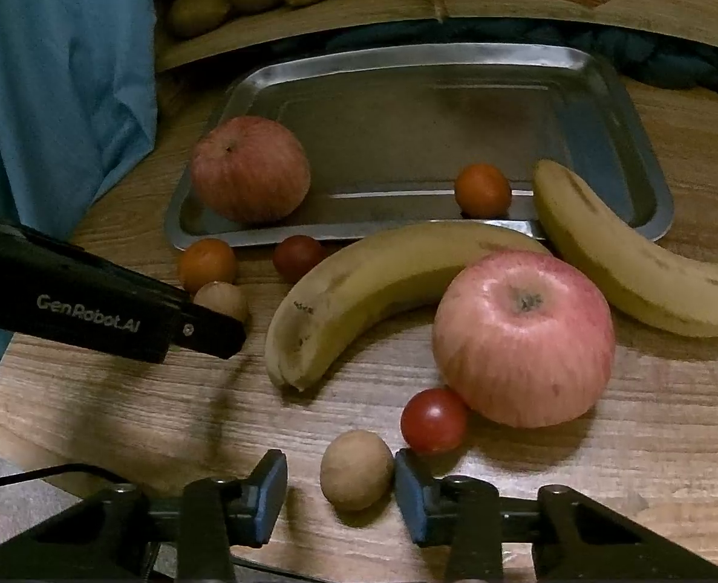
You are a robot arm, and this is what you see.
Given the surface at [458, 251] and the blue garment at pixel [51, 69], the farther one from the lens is the blue garment at pixel [51, 69].
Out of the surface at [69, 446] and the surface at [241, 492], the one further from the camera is the surface at [69, 446].
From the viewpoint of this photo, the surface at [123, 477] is 181mm away.
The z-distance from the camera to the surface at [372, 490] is 142mm.
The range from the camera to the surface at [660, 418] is 147mm.
